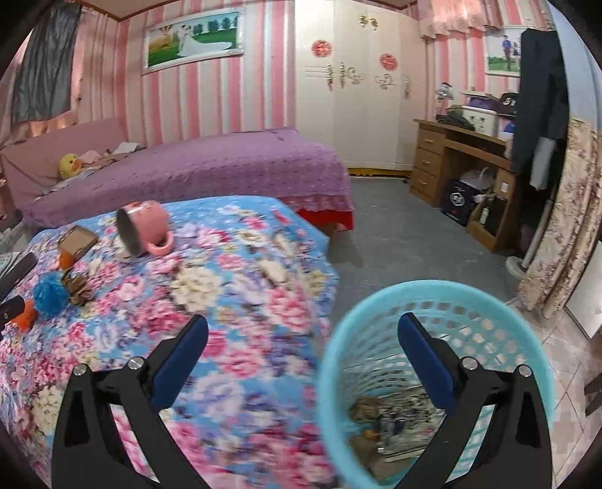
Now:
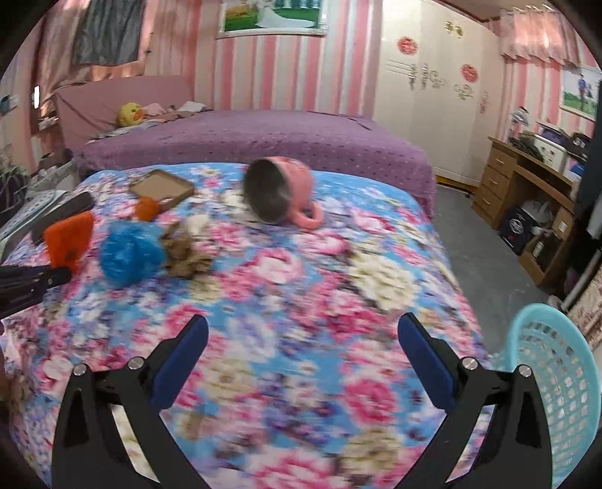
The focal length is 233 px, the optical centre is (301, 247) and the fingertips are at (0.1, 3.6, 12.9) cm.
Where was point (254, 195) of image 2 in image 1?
[125, 236]
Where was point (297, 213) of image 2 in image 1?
[149, 245]
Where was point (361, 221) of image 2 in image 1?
[203, 239]
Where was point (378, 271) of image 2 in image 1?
[192, 281]
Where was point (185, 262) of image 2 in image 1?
[76, 294]
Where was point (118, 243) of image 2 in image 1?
[41, 287]
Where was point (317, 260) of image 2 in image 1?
[155, 279]
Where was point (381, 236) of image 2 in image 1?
[213, 249]
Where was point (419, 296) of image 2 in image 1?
[220, 297]
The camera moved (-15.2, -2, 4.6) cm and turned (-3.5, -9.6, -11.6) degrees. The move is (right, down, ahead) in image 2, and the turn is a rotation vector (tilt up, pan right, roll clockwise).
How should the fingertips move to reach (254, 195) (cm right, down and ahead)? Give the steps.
In image 1: (125, 236)
Lens distortion: too large to triangulate
Estimated depth ≈ 27.8 cm
Right of the camera ≈ -5.9 cm
Down from the camera ≈ -6.4 cm
From the fingertips = (right, down, depth) − fingertips = (-5.9, -6.4, 27.8) − (0.1, 3.6, 12.9) = (-6.0, -10.0, 14.9) cm
Between the fingers? no
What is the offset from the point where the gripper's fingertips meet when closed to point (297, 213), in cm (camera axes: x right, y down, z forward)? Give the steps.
In image 1: (149, 245)
Lens distortion: too large to triangulate
Estimated depth ≈ 25.4 cm
Right of the camera = (x − centre x) × depth ÷ focal length = (297 − 301) × 25.4 ÷ 233 = -0.4 cm
Down from the camera = (y − centre y) × depth ÷ focal length = (213 − 247) × 25.4 ÷ 233 = -3.7 cm
From the fingertips = (right, down, depth) − fingertips = (-0.4, -3.7, 25.4) − (0.1, 3.6, 12.9) = (-0.5, -7.3, 12.5) cm
Between the fingers? no
